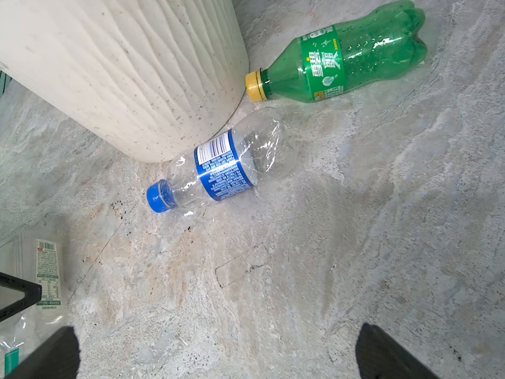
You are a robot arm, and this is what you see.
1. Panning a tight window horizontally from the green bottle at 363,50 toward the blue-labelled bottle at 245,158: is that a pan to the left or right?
left
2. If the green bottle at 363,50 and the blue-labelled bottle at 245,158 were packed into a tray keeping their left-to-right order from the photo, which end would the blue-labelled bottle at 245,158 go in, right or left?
left
